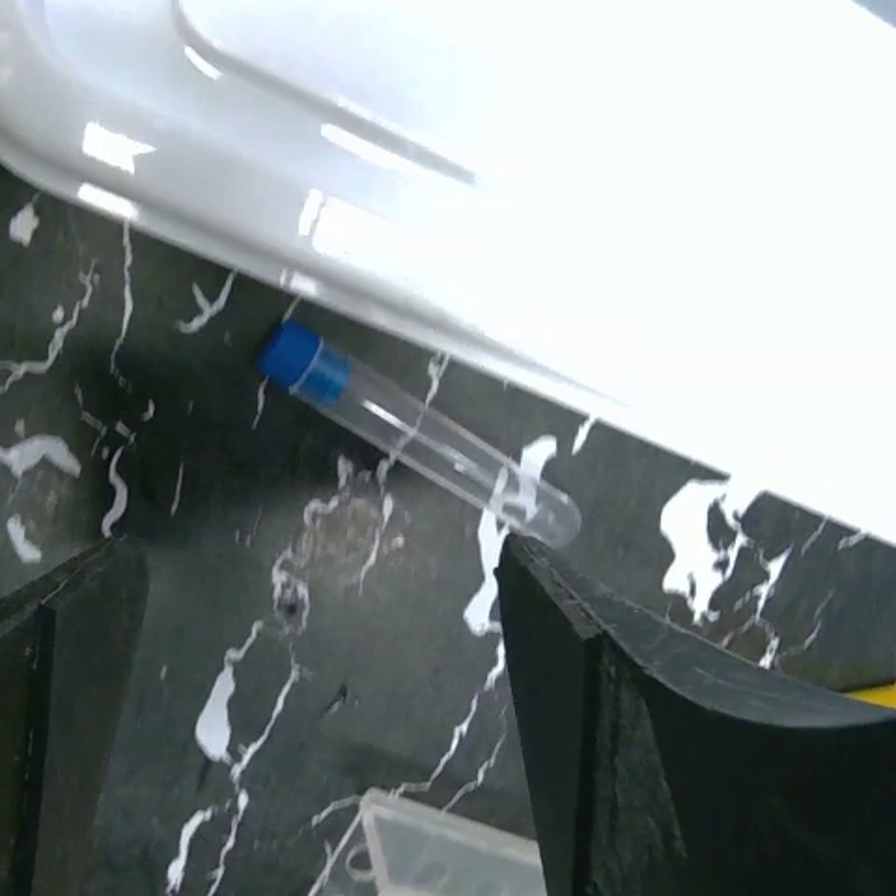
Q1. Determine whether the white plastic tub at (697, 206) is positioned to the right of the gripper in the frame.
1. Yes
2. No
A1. 1

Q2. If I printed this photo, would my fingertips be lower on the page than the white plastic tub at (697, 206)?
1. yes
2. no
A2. 1

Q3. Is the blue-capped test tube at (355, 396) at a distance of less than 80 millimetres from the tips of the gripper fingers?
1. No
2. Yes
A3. 2

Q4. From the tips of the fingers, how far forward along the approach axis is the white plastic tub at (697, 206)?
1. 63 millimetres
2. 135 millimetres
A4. 1

